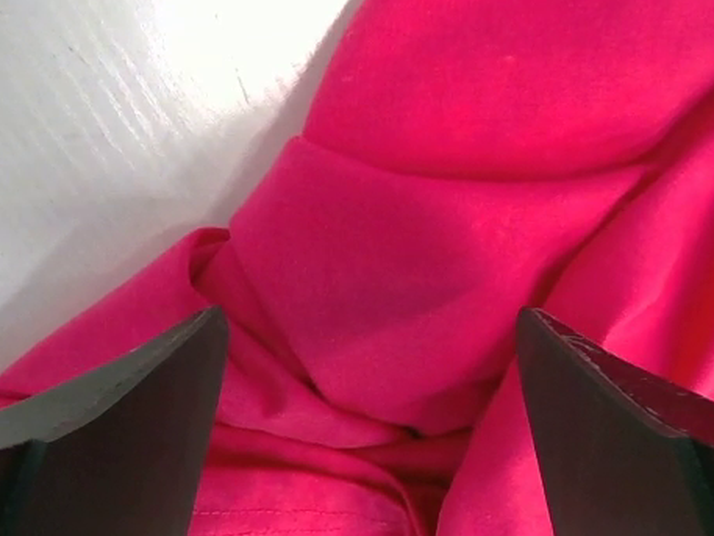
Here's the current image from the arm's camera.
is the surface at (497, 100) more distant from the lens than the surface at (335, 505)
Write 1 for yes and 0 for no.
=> 0
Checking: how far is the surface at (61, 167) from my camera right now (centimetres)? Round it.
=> 15 cm
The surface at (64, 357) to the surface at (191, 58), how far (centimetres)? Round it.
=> 8 cm
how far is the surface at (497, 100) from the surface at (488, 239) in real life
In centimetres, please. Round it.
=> 4 cm
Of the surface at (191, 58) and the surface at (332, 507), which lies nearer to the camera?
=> The surface at (191, 58)
